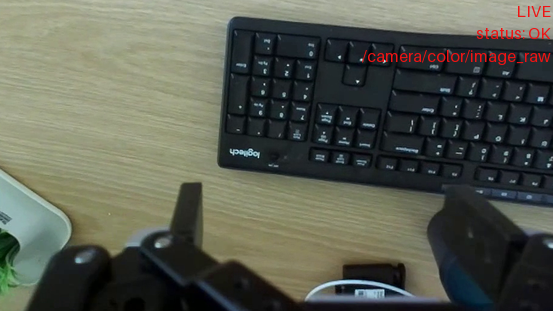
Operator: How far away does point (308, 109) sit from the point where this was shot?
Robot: 401 mm
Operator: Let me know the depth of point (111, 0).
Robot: 393 mm
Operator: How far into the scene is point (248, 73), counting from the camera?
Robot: 394 mm
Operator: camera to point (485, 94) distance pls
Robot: 393 mm
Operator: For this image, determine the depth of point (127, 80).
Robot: 418 mm
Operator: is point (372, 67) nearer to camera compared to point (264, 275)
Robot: yes
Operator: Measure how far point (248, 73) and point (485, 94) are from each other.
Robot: 205 mm
